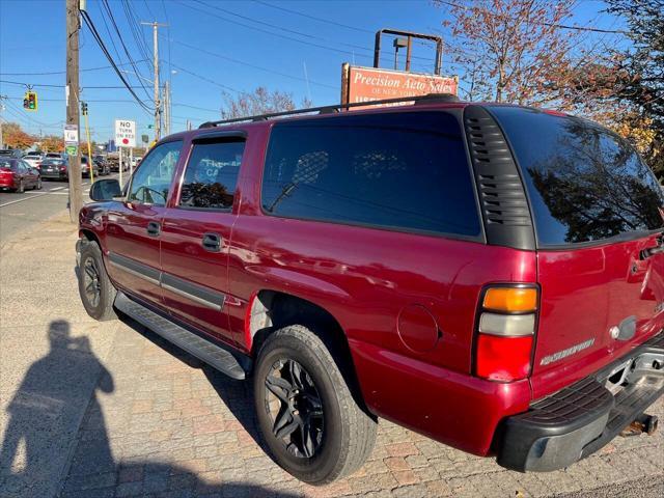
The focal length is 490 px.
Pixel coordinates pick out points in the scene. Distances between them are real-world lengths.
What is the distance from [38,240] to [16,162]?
14443 millimetres

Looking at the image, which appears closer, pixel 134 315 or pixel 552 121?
pixel 552 121

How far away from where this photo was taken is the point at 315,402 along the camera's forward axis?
252 centimetres

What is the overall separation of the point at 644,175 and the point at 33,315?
18.8 ft

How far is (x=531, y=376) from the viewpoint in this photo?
1.91 meters

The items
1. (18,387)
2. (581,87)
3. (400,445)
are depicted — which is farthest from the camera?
(581,87)

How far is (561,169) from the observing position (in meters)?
2.12

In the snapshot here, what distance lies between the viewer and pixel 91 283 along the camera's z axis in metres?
5.27

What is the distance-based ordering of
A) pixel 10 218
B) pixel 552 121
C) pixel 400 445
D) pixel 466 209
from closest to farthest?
pixel 466 209
pixel 552 121
pixel 400 445
pixel 10 218

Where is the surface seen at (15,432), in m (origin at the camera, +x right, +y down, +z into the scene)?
(-1.99, 1.15, 3.05)

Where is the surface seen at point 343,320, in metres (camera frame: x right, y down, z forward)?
(0.06, 0.33, 2.28)

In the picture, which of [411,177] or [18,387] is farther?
[18,387]

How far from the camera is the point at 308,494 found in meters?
2.59

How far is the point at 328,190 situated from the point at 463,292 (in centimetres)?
98

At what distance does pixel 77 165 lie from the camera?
43.9 feet

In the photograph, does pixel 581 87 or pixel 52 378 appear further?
pixel 581 87

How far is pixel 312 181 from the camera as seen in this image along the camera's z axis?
2650 millimetres

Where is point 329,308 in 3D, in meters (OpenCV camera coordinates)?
(-0.01, 0.29, 2.35)

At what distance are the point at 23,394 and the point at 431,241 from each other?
128 inches

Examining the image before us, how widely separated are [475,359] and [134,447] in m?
2.21

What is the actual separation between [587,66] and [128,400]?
22.4ft

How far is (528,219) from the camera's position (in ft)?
6.03

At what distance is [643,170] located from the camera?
2844 millimetres
